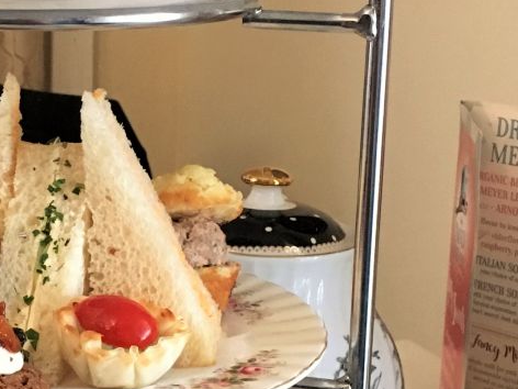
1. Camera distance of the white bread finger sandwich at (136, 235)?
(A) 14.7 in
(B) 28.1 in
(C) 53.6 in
B
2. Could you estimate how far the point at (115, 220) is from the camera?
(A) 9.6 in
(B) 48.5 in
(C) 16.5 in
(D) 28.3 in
D
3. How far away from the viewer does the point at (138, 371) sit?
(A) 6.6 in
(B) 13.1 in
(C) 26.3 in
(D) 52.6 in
C
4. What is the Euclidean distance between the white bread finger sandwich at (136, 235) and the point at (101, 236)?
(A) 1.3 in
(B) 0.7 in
B
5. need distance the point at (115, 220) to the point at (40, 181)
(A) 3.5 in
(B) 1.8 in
B
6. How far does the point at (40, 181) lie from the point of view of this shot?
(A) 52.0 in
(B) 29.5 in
B
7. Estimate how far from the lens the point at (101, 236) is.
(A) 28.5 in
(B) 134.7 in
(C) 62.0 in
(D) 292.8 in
A
